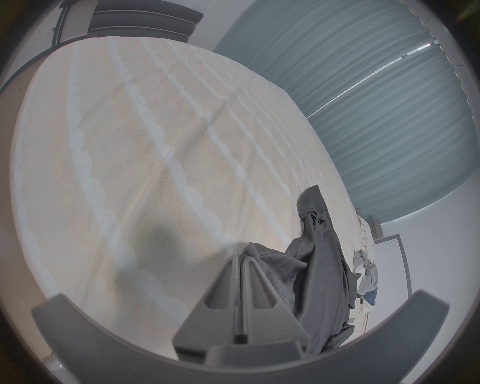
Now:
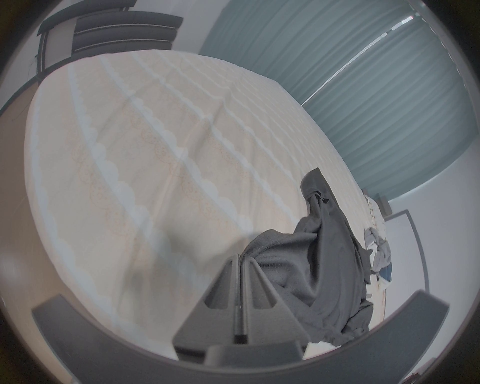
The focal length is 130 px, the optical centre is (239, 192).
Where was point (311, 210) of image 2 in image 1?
[305, 231]
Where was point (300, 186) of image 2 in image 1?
[297, 203]
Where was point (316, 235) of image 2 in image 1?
[307, 262]
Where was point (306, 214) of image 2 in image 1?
[299, 235]
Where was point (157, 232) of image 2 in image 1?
[124, 244]
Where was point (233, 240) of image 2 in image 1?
[212, 262]
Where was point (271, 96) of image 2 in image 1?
[278, 105]
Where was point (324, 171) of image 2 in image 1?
[322, 189]
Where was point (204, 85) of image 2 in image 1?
[209, 82]
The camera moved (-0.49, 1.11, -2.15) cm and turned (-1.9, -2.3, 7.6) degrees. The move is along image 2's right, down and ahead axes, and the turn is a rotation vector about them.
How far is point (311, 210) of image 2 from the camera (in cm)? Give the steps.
In image 1: (305, 231)
Lens distortion: too large to triangulate
Depth by eye ≈ 23.3 cm
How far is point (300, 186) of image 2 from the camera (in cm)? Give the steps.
In image 1: (297, 203)
Lens distortion: small
Corrected for the turn = (297, 203) rotated by (1.9, 2.3, -7.6) degrees = (304, 191)
Shift in y = 191 − 186 = 5 px, too small to triangulate
Depth by eye ≈ 25.3 cm
